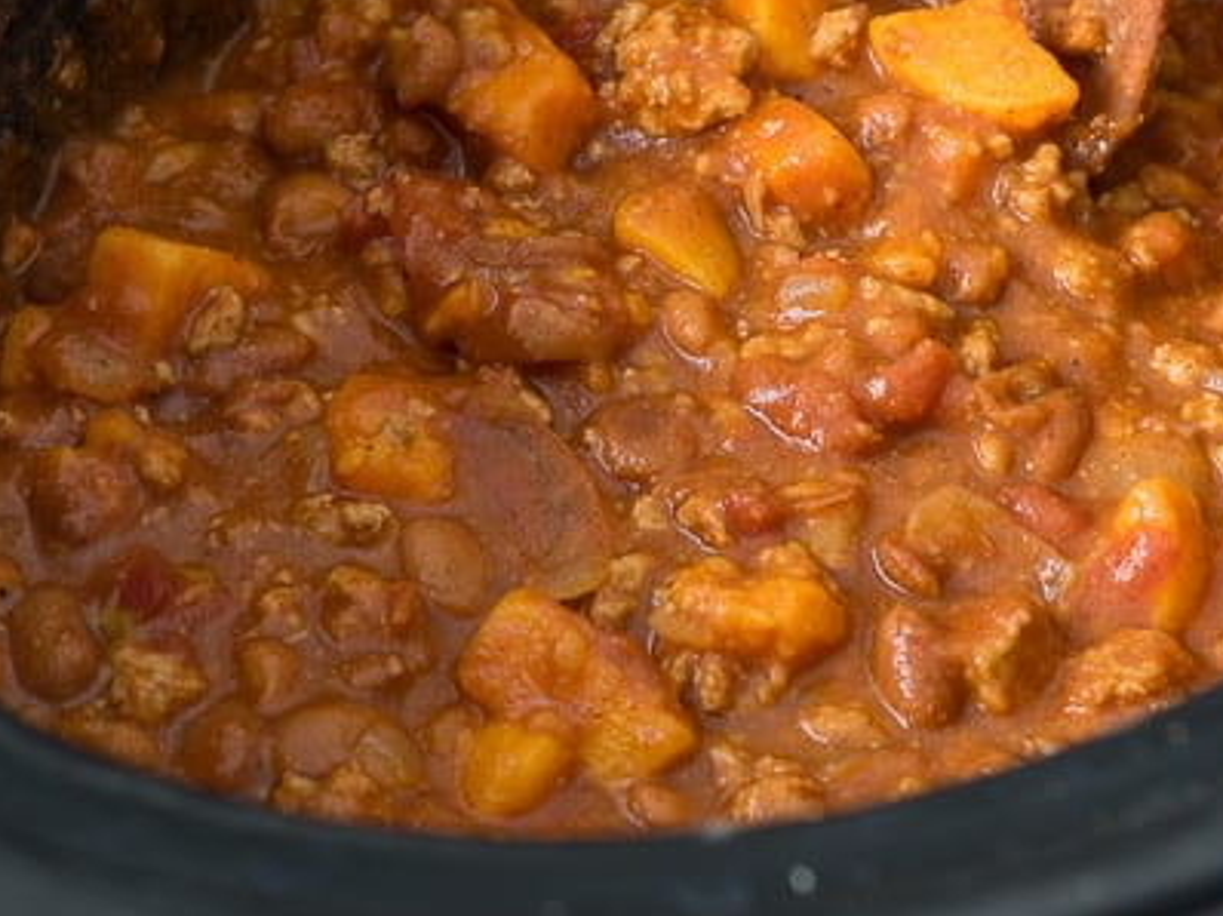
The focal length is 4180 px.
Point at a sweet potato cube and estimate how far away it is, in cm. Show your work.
Pixel: (576, 687)
Opposite edges: (477, 625), (689, 754)
Size in the image = √((689 - 477)² + (754 - 625)²) = 248 px
Actual size ≈ 2.9 cm
Depth = focal length × actual size / size in the image = 4180 × 2.9 / 248 = 48.9 cm
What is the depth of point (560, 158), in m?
0.553
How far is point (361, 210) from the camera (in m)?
0.546
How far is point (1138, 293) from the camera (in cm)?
53.8
